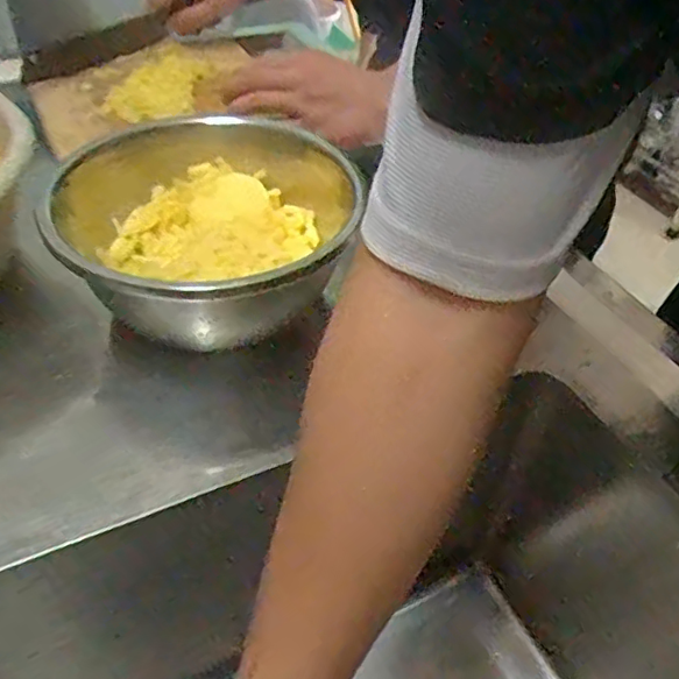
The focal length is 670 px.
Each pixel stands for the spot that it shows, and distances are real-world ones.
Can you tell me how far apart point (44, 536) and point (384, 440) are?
206 millimetres

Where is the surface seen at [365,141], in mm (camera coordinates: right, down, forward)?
(23, -180, 613)

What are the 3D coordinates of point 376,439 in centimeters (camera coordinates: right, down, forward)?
(1.6, 4.3, 28.6)

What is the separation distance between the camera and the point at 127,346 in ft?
1.61

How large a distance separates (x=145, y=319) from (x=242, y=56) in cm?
57.4

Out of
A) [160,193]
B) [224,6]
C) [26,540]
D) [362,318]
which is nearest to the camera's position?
[362,318]

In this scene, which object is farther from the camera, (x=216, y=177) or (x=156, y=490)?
(x=216, y=177)

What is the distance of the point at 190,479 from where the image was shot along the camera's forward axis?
15.65 inches

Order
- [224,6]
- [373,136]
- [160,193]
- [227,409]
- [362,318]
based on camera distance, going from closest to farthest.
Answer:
[362,318] → [227,409] → [160,193] → [373,136] → [224,6]

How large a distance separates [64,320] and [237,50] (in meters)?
0.52

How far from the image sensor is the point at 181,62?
29.58 inches

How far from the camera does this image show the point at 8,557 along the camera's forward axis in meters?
0.36

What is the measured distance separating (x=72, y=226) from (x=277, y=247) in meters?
0.16

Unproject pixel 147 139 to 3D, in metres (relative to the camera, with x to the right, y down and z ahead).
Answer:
(-0.149, -0.155, 0.530)

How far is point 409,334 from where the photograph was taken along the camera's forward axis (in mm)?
275

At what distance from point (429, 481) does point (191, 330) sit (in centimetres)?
20.7

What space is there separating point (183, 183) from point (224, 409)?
0.20m

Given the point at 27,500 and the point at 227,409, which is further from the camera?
the point at 227,409

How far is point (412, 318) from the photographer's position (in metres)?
0.27

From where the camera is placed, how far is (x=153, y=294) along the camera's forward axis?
0.39 metres

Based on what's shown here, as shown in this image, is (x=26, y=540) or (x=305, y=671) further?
(x=26, y=540)

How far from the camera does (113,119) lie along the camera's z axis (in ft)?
2.23

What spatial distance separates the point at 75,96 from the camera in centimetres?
69.1
